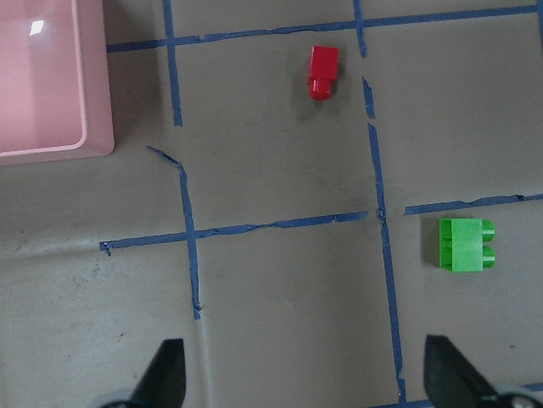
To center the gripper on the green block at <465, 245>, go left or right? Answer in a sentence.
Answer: Compared with the jaws, the green block at <465, 245> is off to the right.
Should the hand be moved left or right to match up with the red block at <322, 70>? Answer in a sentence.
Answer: Relative to my fingers, the red block at <322, 70> is on my right.
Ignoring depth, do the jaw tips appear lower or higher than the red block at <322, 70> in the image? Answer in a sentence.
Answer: In the image, the jaw tips appear lower than the red block at <322, 70>.
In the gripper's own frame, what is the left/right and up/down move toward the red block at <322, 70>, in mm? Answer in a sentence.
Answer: To center the red block at <322, 70> on the tool axis, the gripper moves 44 mm to the right and 179 mm up.
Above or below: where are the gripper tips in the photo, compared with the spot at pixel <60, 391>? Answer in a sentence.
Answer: In the photo, the gripper tips are above the spot at pixel <60, 391>.
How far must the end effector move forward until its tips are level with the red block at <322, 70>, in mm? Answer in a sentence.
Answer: The fingertips would come level with the red block at <322, 70> after a forward move of 319 mm.
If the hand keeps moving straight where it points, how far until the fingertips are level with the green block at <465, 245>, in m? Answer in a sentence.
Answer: The approach-axis offset between the TCP and the green block at <465, 245> is 0.299 m.
